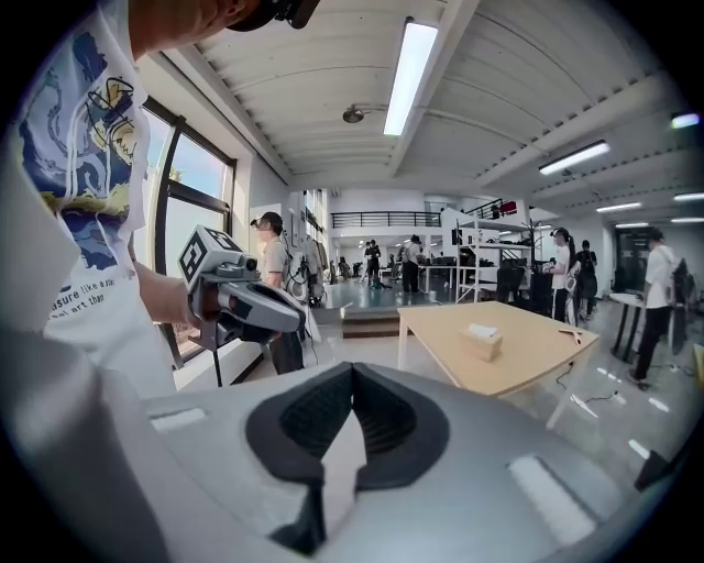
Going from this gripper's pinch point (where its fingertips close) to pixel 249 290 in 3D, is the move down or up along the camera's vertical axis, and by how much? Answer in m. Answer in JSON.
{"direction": "up", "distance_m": 0.039}

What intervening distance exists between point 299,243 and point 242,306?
87.42 inches

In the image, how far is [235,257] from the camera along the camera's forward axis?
0.208 meters

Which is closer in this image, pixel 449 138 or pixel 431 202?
pixel 449 138

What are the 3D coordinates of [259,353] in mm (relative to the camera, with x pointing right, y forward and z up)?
(-1159, 1775, -900)

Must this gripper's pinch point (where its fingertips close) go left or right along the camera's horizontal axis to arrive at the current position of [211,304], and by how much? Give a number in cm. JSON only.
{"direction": "left", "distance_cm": 17.4}

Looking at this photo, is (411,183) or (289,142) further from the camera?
(411,183)

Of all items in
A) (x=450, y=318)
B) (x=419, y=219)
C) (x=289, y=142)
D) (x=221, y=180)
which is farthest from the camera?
(x=419, y=219)

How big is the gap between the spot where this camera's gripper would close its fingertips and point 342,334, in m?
2.637

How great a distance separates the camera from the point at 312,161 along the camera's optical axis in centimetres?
233.3

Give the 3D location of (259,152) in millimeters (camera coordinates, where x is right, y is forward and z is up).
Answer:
(-1223, 1655, 1653)

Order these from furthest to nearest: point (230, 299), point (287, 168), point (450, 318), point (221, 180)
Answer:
point (287, 168) → point (221, 180) → point (450, 318) → point (230, 299)

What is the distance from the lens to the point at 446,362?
555mm

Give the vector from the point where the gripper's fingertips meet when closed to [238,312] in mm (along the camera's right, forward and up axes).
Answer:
(-131, 66, 14)

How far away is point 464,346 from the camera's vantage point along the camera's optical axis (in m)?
0.589

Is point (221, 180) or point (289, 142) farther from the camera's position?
point (289, 142)

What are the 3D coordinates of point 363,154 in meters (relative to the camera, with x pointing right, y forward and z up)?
(0.153, 2.247, 1.981)

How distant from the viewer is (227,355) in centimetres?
126.8

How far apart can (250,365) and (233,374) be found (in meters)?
0.277

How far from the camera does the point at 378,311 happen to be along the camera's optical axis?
2979 mm

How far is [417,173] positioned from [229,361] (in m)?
3.888

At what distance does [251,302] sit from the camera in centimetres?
17.3

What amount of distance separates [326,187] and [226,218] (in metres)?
1.832

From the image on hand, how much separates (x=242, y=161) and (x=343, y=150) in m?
1.430

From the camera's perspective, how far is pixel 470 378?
43.2 cm

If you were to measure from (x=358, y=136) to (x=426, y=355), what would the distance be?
9.899 feet

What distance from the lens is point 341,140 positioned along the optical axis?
1876mm
